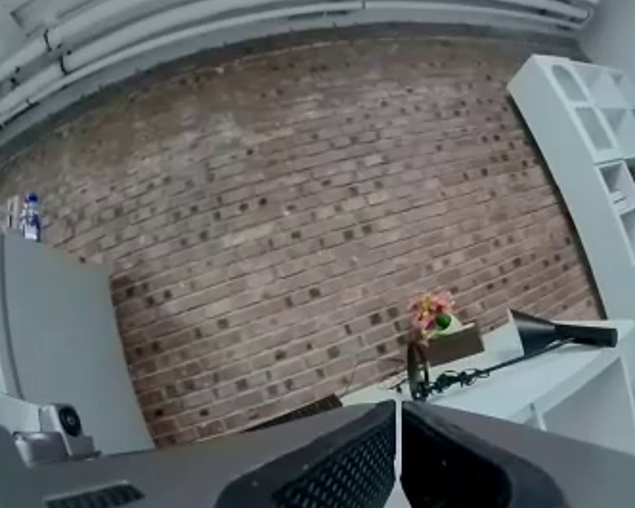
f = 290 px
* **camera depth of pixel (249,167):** 122 cm
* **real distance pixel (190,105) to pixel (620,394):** 197 cm
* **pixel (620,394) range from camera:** 45 cm
